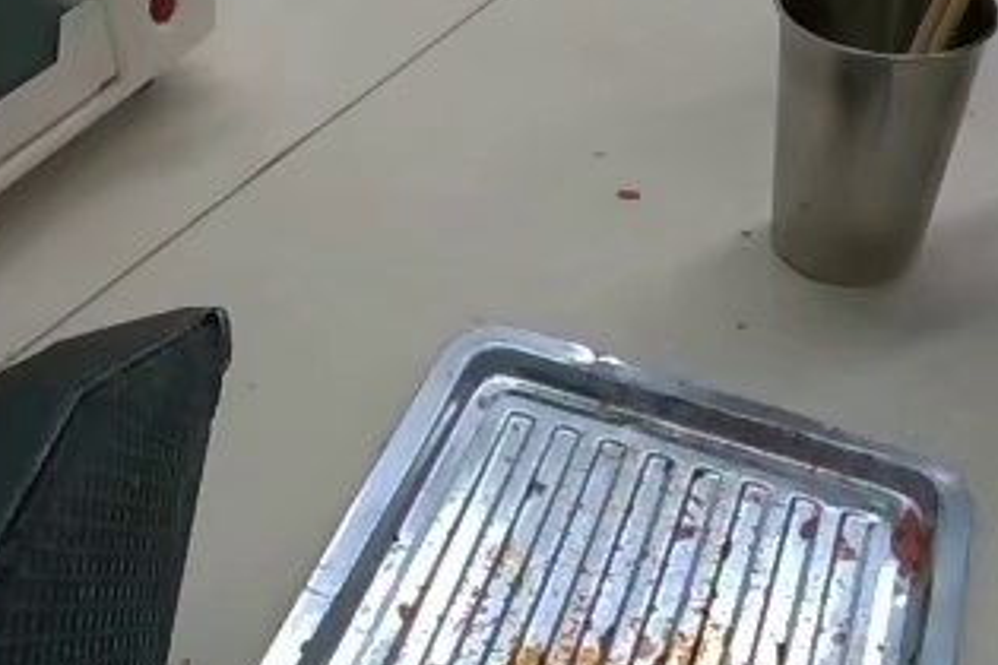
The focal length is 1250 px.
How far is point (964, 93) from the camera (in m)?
0.335
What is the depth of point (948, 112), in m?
0.335
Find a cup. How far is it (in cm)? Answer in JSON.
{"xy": [869, 112], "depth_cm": 33.5}
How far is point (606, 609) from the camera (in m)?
0.276
